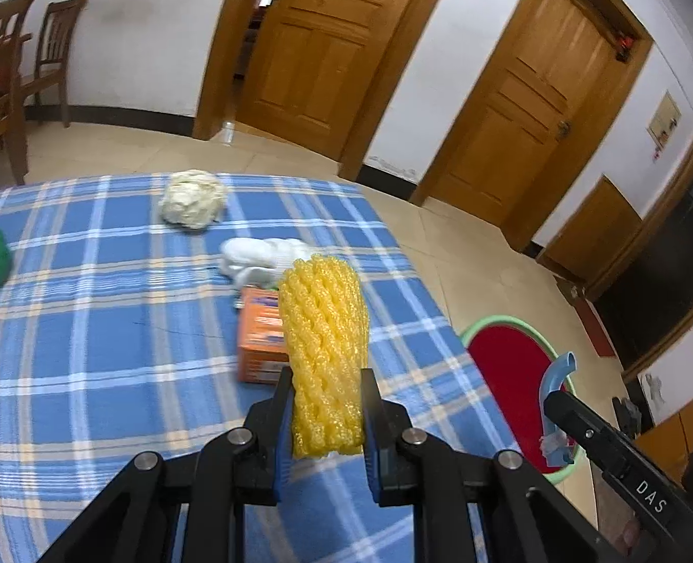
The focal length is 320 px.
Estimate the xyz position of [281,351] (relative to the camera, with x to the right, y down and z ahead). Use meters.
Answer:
(-0.038, 0.040, 0.176)

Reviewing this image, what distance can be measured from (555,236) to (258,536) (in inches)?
99.11

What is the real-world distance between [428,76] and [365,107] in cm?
39.5

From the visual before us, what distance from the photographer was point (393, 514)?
16.6cm

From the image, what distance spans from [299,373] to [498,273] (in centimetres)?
184.0

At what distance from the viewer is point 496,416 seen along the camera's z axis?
25.4 cm

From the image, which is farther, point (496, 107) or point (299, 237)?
point (496, 107)

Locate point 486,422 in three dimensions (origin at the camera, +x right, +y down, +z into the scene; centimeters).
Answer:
(12.8, 12.5, 24.4)

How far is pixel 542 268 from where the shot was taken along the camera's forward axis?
2118 mm

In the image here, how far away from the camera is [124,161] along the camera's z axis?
46.74 inches

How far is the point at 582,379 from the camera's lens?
1365mm

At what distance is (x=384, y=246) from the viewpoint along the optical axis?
373 millimetres

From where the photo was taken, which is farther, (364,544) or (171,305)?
(171,305)

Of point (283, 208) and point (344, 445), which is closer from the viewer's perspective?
point (344, 445)

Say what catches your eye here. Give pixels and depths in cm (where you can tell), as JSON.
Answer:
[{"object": "checked tablecloth", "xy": [79, 367], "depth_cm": 15.1}, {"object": "cream paper ball", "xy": [192, 198], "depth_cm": 25.2}, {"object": "white crumpled wad", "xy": [263, 259], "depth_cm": 24.1}, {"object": "orange box", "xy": [261, 336], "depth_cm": 17.8}, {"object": "yellow foam fruit net", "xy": [324, 346]}]

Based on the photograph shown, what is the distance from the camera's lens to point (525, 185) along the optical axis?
6.454 ft

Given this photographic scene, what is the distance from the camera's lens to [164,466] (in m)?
0.061

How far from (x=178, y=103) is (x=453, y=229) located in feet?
5.853
